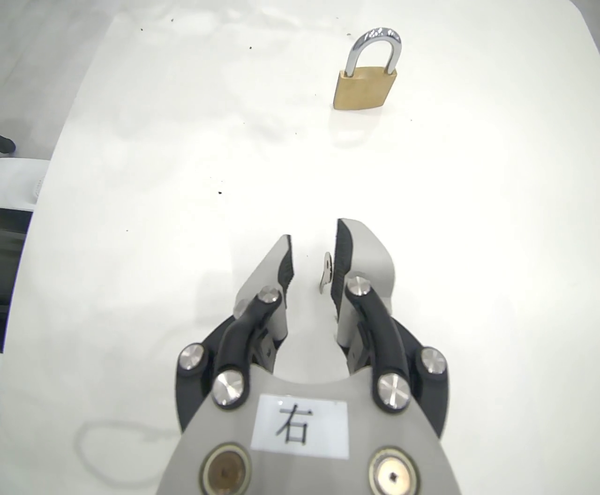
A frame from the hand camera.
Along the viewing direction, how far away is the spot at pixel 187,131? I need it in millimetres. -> 188 millimetres
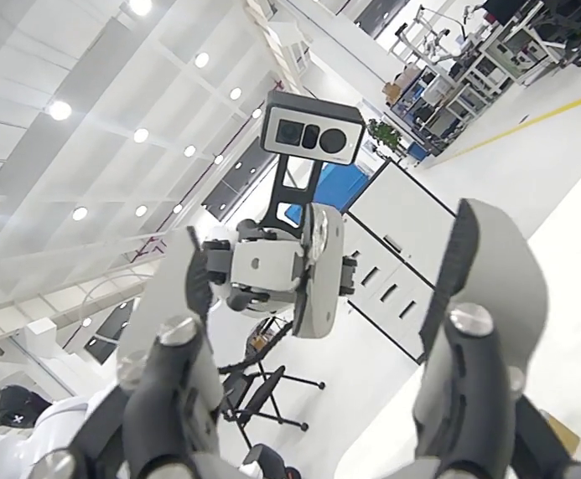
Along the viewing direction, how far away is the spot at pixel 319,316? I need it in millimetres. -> 220 millimetres
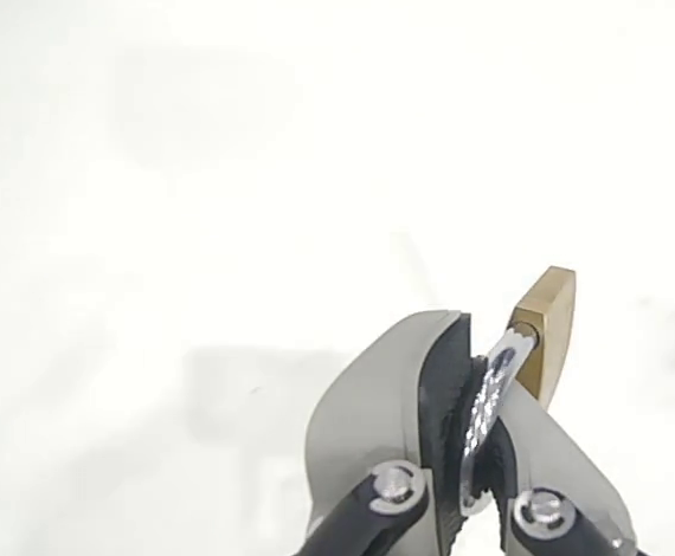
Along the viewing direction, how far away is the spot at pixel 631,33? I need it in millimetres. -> 249 millimetres
